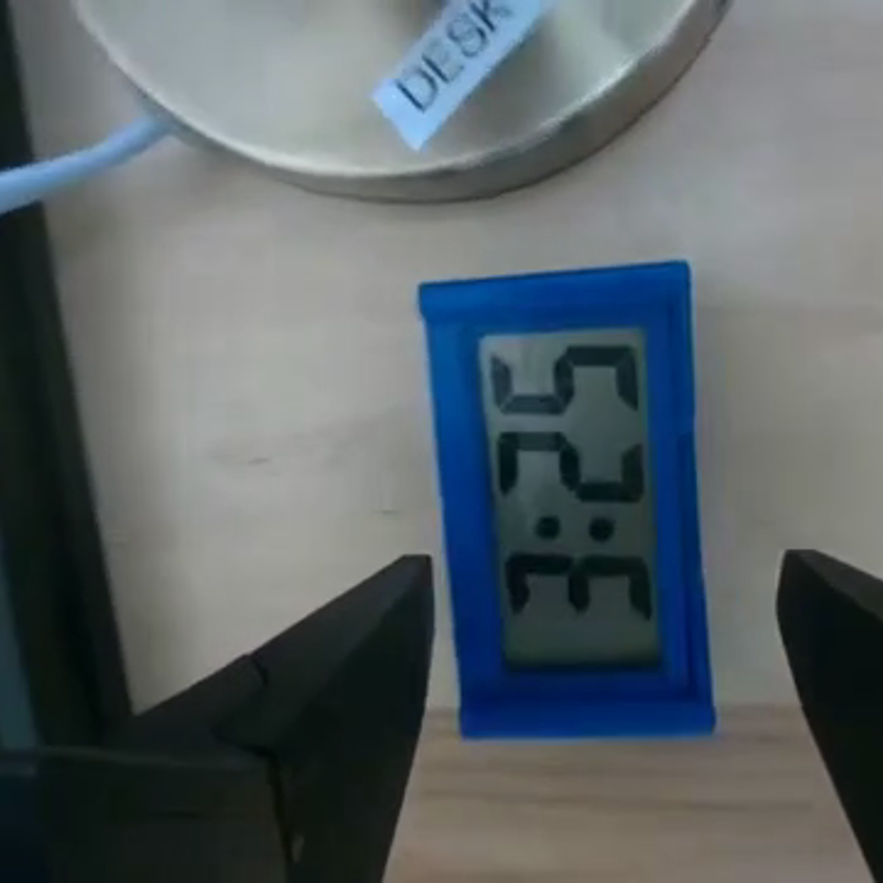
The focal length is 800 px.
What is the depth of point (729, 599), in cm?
12.5
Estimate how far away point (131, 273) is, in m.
0.131
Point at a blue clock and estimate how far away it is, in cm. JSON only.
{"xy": [565, 501], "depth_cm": 10.8}
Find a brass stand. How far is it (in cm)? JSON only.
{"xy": [408, 89], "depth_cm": 10.5}
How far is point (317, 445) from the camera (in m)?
0.131
